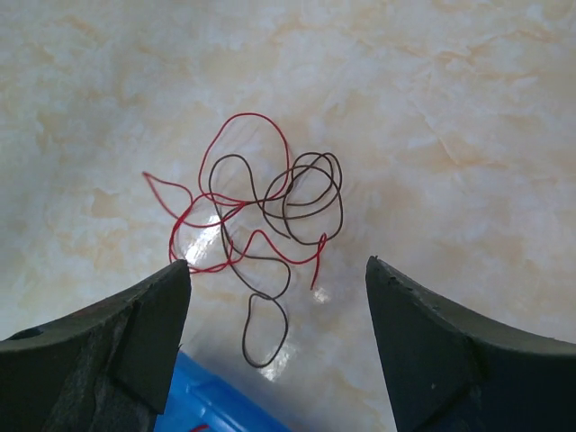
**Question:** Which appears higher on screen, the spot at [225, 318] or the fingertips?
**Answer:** the fingertips

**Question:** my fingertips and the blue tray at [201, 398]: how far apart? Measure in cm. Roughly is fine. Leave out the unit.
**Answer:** 13

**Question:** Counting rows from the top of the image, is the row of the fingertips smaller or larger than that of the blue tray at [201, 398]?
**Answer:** smaller

